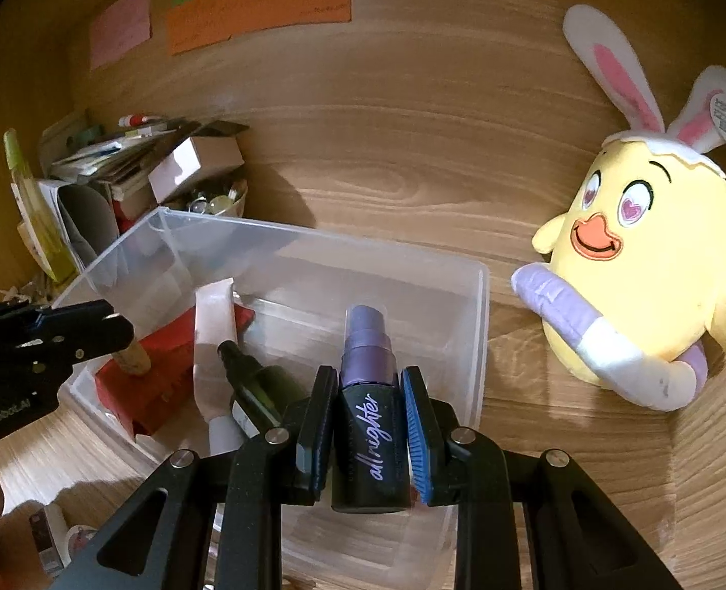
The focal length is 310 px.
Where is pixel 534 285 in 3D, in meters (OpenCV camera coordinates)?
(0.103, -0.006, 0.169)

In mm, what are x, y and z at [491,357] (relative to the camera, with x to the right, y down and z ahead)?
(93, 45, 210)

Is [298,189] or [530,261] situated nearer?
[530,261]

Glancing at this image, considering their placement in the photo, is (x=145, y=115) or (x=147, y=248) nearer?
(x=147, y=248)

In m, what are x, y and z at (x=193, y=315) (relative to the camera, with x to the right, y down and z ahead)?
(-0.133, 0.016, 0.220)

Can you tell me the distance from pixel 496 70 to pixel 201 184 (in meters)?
0.28

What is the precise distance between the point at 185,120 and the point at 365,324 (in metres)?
0.33

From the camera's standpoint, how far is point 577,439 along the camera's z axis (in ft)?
0.51

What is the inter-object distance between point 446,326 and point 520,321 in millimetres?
80

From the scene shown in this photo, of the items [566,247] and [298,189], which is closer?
[566,247]

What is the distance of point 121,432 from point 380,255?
218 mm

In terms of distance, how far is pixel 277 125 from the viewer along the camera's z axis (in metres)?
0.26

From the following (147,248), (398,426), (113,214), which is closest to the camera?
(398,426)

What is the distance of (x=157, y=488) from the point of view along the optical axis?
50 millimetres

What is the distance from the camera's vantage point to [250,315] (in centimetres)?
23.1

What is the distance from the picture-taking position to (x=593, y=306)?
0.13 m

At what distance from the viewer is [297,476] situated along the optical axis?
0.212ft

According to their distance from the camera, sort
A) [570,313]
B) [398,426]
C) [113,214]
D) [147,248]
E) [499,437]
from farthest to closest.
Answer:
[113,214], [147,248], [499,437], [570,313], [398,426]

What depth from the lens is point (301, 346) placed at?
0.22 metres

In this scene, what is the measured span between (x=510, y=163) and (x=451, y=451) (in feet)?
0.80

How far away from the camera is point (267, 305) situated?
243mm

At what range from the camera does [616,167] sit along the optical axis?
0.13 m

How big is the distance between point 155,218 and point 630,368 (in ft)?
1.11
